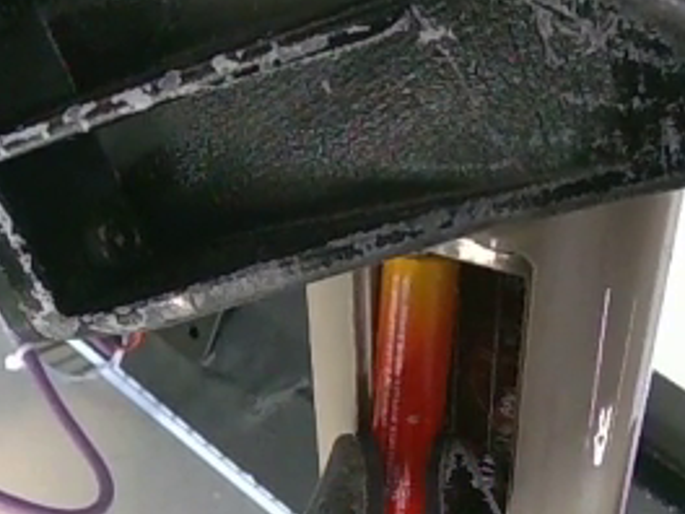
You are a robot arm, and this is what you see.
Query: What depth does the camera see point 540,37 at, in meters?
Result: 0.095m
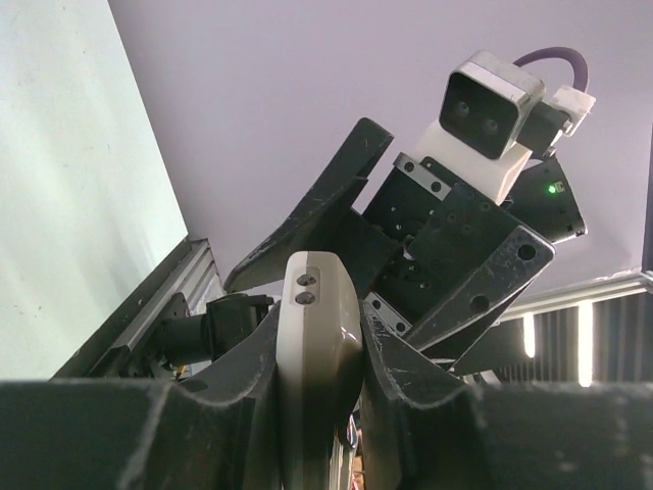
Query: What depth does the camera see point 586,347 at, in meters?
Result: 2.629m
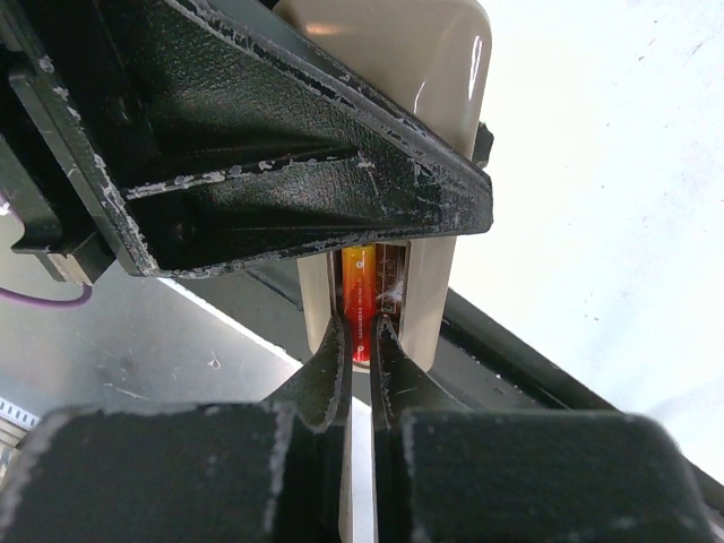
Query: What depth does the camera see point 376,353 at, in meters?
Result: 0.107m
